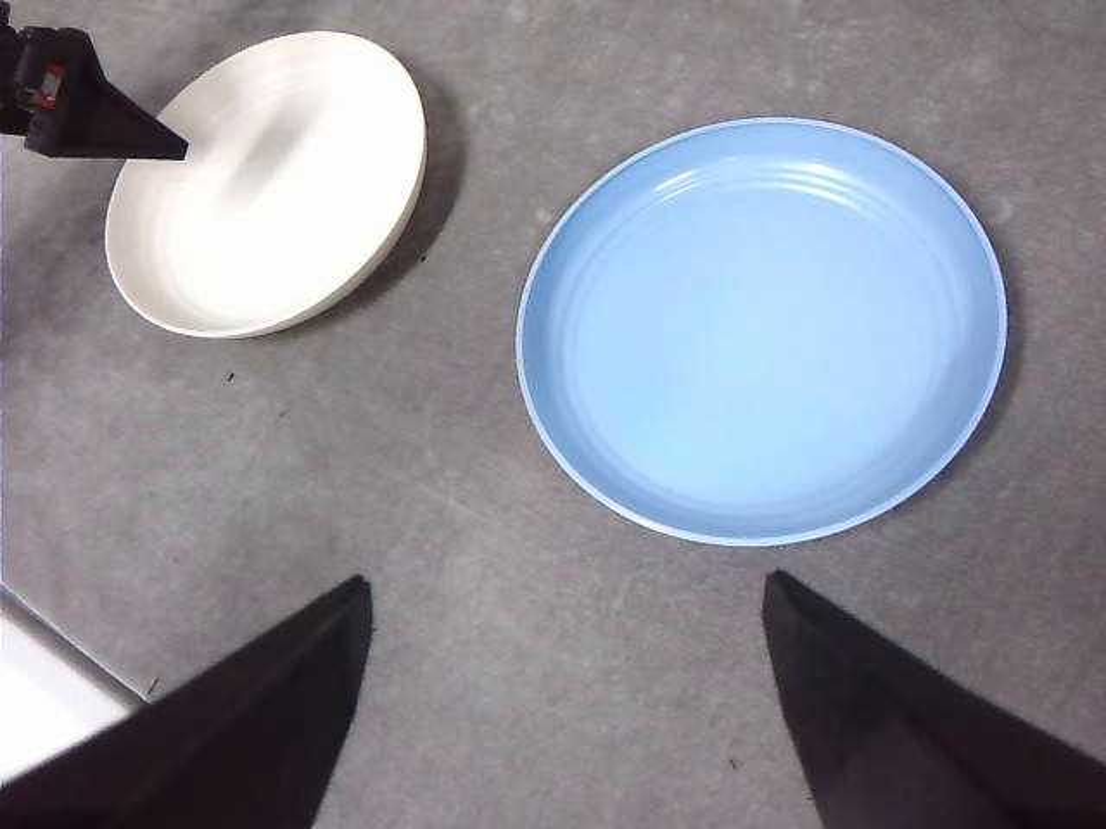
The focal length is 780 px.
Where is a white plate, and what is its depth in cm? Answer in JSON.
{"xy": [261, 192], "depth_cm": 46.0}
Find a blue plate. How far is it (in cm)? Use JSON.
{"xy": [761, 327], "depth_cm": 34.6}
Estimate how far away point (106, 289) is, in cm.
47.4
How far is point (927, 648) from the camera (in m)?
0.289
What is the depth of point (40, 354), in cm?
46.8
